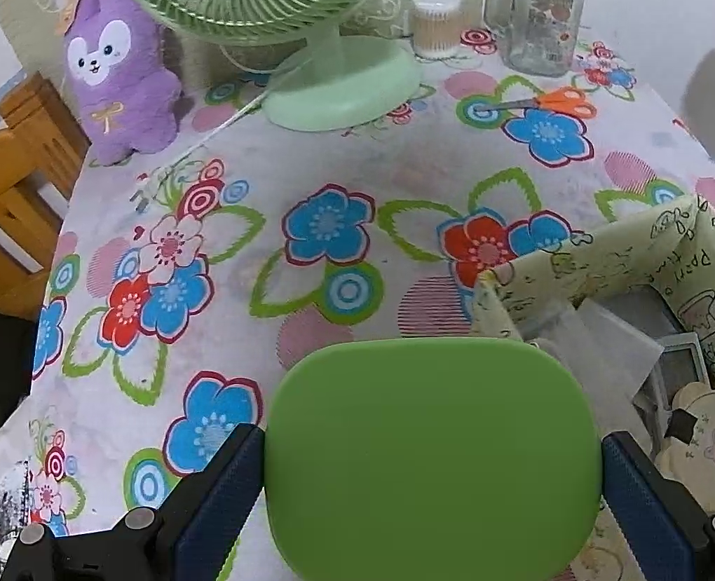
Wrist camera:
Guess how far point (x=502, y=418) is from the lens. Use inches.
I'd say 4.0 in.

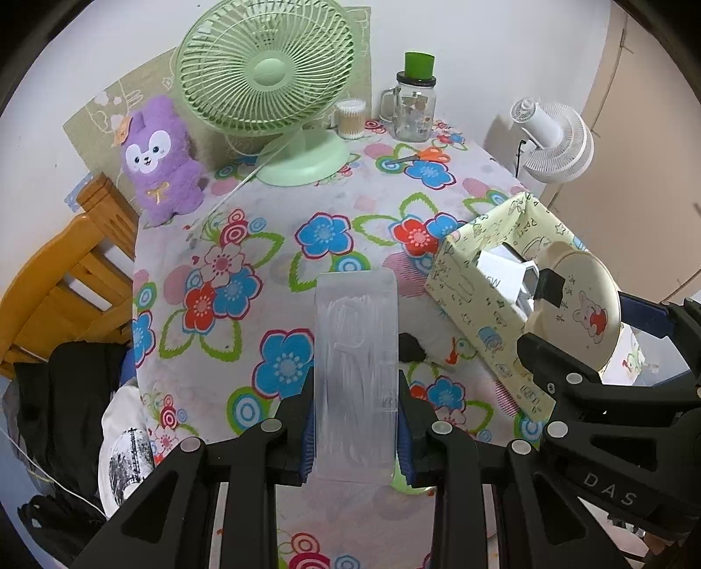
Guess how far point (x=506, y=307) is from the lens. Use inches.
I'd say 7.6 in.

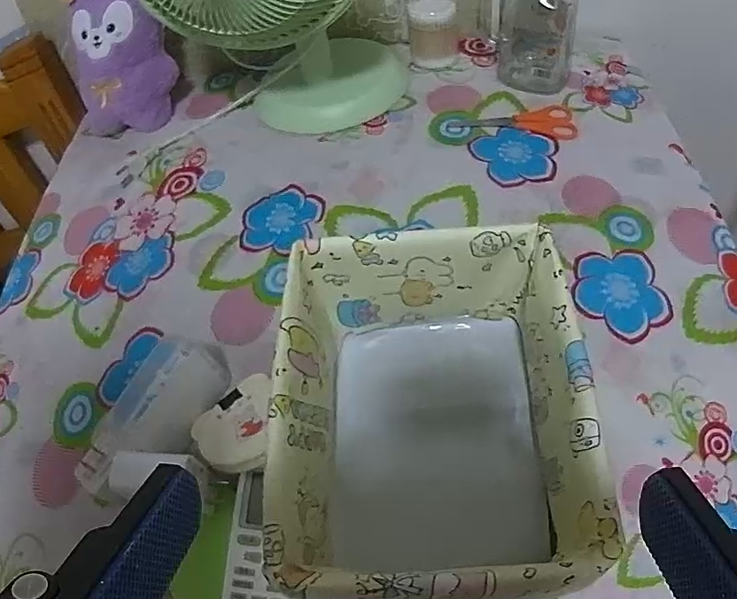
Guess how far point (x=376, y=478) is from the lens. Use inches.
I'd say 12.9 in.

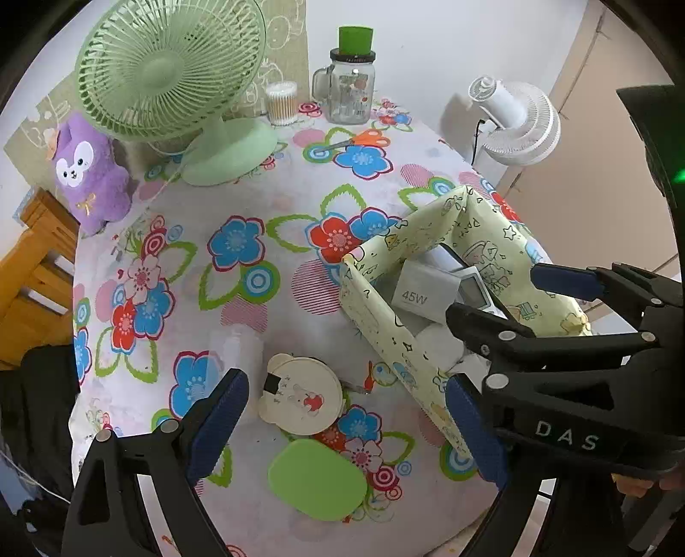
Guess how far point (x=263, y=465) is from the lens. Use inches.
I'd say 8.3 in.

